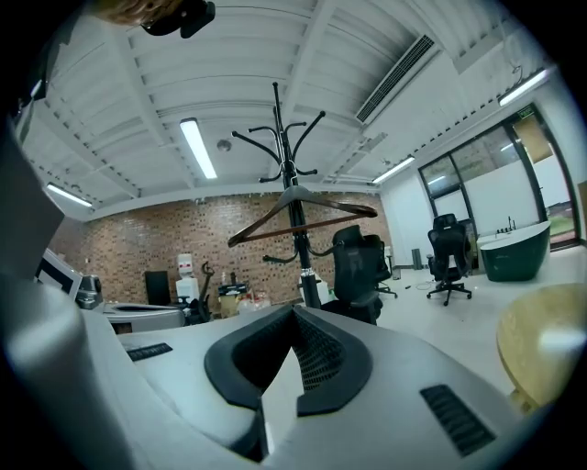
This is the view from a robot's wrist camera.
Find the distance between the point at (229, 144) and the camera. 249.1 centimetres
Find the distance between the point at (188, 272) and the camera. 351.7 centimetres
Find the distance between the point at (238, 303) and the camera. 318.4 centimetres
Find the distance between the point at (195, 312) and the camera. 228.2 centimetres
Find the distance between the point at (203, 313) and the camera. 232.0 centimetres
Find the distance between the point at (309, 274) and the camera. 72.4 centimetres
